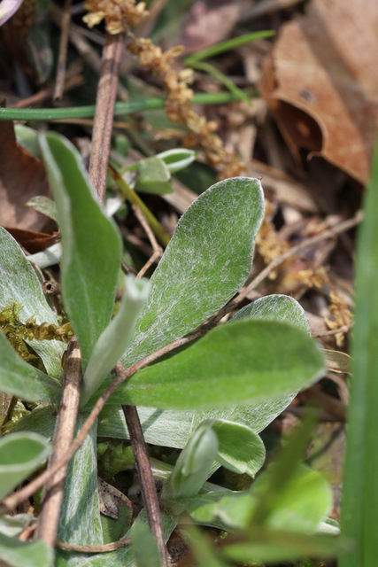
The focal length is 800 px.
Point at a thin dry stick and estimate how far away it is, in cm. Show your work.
Pixel: (61, 445)
Opposite edges: (47, 544), (75, 338)
Apparent span = √((75 − 47)² + (544 − 338)²) = 208 px
Physical span ≈ 2.6 cm
Depth = focal length × physical span ÷ apparent span = 800 × 2.6 ÷ 208 = 10.0 cm
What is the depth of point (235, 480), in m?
0.13
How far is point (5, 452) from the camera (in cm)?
9.2
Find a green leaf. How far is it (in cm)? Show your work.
Pixel: (82, 244)
Opposite edges: (63, 137), (84, 369)
Apparent span = √((84 − 63)² + (369 − 137)²) = 233 px
Physical span ≈ 2.8 cm
Depth = focal length × physical span ÷ apparent span = 800 × 2.8 ÷ 233 = 9.6 cm
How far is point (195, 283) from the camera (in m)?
0.12
